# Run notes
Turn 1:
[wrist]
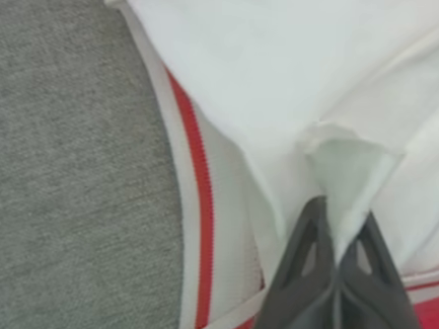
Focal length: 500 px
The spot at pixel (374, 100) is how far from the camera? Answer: About 14.0 centimeters.
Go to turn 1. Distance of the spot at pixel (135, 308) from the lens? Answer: It's 14.4 centimeters away.
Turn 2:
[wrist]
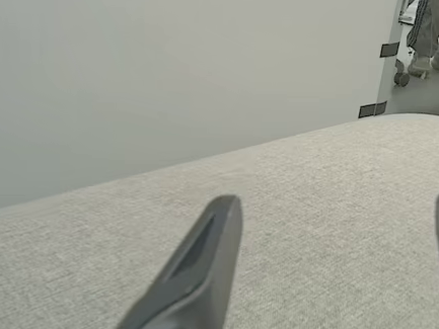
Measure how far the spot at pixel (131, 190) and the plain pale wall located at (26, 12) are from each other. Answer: Roughly 23.0 centimeters in a straight line.
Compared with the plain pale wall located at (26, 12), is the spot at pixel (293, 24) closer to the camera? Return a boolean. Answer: false
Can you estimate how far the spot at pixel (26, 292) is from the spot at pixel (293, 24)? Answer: ~49.2 centimeters
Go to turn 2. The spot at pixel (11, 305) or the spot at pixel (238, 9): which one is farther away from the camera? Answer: My answer is the spot at pixel (238, 9).
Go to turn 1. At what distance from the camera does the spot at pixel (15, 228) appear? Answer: Roughly 14.3 centimeters.
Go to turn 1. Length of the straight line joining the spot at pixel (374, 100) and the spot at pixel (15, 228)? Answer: The distance is about 10.4 centimeters.
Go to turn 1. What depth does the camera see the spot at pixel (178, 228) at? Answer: Depth: 14.5 centimeters.
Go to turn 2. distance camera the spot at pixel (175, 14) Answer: That's 52.8 centimeters.
